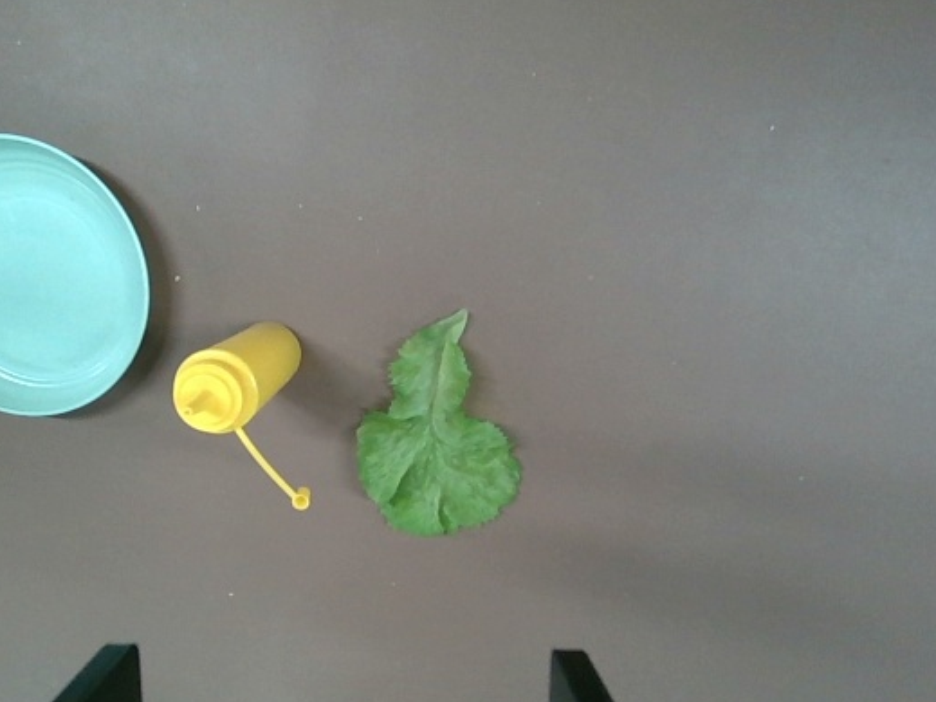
Along the camera's left-right direction, which way would the yellow bottle at (226, 381) have to move to get farther from the leaf: left or right?
=> Left.
Copying the photo's arrangement of the leaf and the yellow bottle at (226, 381) onto a shelf, which side would the yellow bottle at (226, 381) occupy, right or left?
=> Left.
